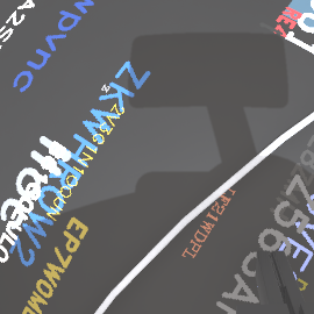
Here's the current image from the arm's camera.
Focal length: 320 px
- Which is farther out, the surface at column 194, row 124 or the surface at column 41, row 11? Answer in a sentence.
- The farther one is the surface at column 41, row 11.
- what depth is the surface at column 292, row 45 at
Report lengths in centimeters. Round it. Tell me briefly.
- 15 cm, roughly.
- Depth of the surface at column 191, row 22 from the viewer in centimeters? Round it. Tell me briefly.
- Estimated at 17 cm.
